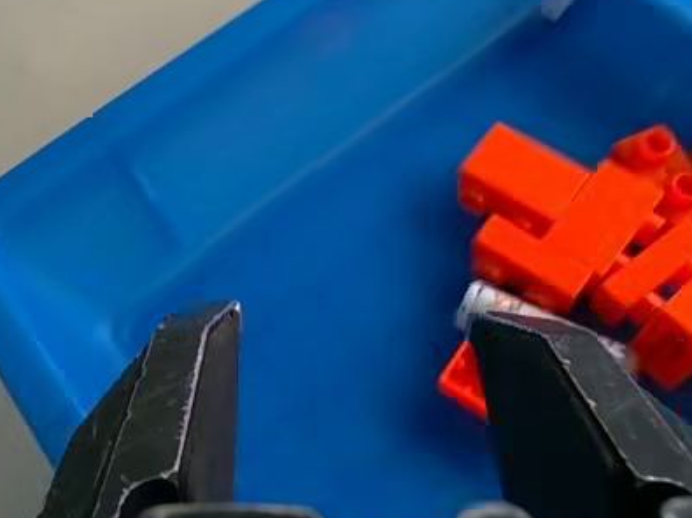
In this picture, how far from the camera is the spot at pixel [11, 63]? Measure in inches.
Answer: 10.1 in
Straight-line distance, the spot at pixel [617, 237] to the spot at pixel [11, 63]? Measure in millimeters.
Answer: 219 mm
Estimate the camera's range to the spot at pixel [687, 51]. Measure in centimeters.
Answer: 22.1 cm
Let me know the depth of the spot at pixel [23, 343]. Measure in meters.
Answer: 0.142 m
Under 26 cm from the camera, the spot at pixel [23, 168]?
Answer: yes
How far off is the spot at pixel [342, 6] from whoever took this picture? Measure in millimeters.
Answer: 179 mm
